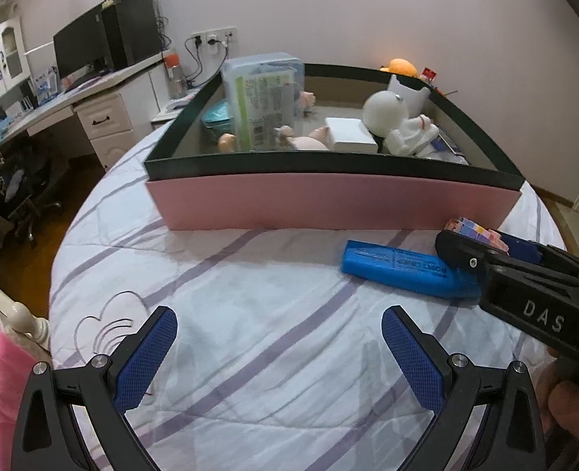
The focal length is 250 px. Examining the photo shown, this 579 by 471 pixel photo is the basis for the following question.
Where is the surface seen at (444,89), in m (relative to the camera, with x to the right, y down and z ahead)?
(0.906, -0.837, 1.038)

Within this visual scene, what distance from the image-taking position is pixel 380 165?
12.8 cm

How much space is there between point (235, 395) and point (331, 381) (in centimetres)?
4.7

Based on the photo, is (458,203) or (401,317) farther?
(458,203)

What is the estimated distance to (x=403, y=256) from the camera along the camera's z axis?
0.458 ft

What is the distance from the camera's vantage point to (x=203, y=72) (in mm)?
1095

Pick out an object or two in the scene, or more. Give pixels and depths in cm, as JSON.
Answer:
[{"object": "blue case", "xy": [407, 269], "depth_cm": 13.3}]

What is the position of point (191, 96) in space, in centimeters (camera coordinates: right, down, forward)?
(-49.5, -72.3, 106.5)

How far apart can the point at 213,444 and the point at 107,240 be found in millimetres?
161

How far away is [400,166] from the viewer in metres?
0.127

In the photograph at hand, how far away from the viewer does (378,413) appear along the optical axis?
9.2 cm

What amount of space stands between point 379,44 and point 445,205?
1.283 m

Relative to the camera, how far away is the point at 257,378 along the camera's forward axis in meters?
0.105

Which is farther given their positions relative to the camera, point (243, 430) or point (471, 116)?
point (471, 116)

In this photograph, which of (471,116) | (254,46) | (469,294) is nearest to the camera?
(469,294)

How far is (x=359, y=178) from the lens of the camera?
0.437ft

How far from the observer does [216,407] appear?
94mm

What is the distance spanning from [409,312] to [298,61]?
187 millimetres
